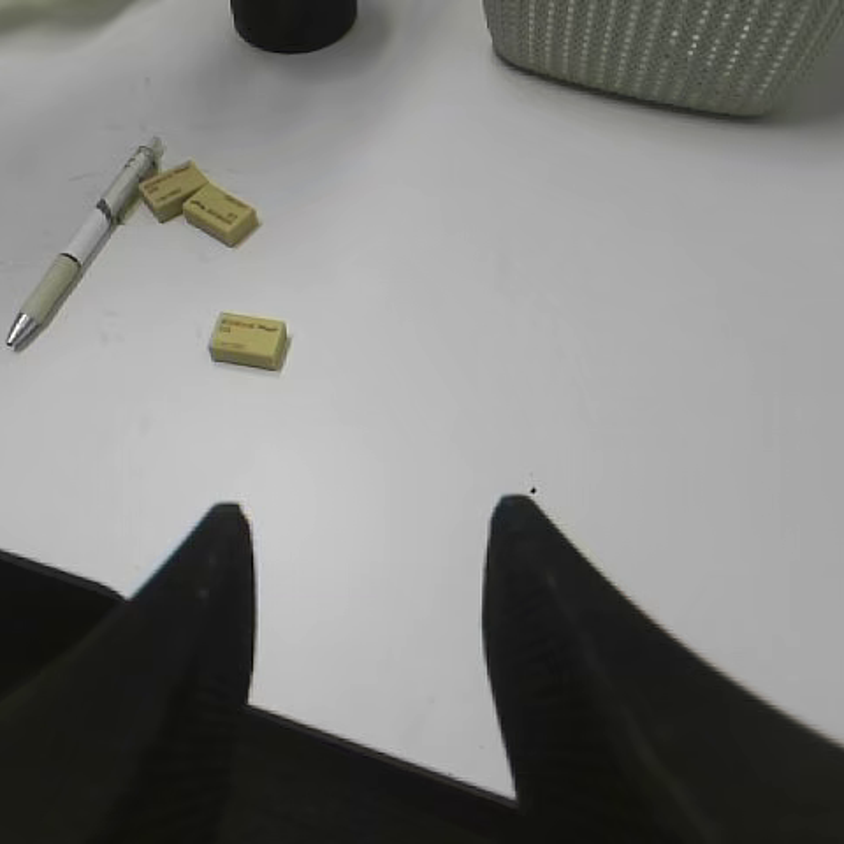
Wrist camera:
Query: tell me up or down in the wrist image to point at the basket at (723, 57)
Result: up
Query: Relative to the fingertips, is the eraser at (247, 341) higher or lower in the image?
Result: higher
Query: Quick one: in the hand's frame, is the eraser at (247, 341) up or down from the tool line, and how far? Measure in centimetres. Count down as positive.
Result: +6.3
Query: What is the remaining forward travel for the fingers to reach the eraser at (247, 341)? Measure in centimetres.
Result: 25.1
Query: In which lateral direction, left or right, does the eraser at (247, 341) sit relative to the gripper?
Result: left
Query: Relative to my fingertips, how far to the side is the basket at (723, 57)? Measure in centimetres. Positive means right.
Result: +17.9
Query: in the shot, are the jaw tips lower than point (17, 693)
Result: no
